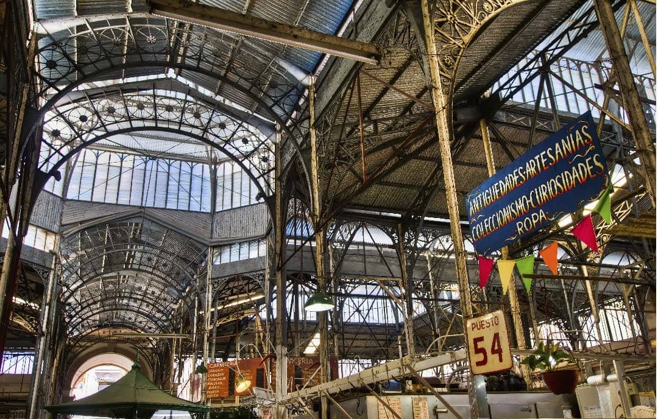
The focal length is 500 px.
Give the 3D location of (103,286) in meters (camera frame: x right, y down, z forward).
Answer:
(-18.24, 6.23, 40.75)

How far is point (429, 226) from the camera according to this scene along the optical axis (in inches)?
931

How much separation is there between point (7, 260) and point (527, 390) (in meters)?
14.9

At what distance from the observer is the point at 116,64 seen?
19.0 metres

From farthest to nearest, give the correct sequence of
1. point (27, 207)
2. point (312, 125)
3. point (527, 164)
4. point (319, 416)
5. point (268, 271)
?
point (268, 271) → point (27, 207) → point (312, 125) → point (319, 416) → point (527, 164)

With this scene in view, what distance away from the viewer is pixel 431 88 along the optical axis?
29.0 ft

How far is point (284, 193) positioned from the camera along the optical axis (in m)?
19.8

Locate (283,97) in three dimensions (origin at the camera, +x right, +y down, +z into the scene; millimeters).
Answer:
(-1668, -4053, 18281)

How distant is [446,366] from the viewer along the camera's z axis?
27047 mm

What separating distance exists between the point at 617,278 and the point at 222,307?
94.9 feet

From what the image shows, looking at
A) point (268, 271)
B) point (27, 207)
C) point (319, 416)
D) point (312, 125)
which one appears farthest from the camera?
point (268, 271)

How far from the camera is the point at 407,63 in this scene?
47.3 feet

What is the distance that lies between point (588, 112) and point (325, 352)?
8.65m

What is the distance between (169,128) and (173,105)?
1.81 meters

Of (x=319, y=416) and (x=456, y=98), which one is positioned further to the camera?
(x=456, y=98)

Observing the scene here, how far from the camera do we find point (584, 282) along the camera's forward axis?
1877 centimetres

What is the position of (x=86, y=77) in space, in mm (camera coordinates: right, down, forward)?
(-8110, -4406, 16844)

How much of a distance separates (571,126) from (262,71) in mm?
13027

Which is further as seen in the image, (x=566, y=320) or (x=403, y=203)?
(x=566, y=320)

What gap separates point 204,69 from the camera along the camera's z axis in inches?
704

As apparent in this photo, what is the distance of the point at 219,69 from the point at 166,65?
2.17 meters

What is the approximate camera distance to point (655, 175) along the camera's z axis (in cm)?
603

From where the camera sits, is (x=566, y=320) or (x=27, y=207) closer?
(x=27, y=207)
